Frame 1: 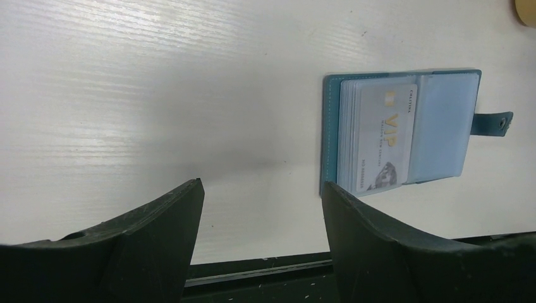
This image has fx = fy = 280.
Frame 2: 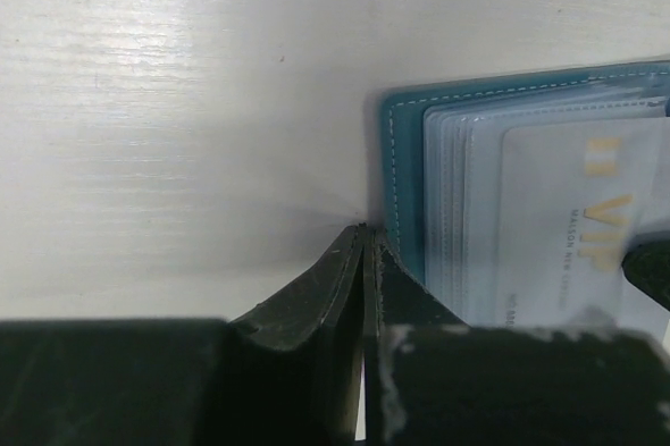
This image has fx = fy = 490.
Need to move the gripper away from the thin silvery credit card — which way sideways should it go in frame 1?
Left.
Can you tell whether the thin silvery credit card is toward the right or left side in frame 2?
Right.
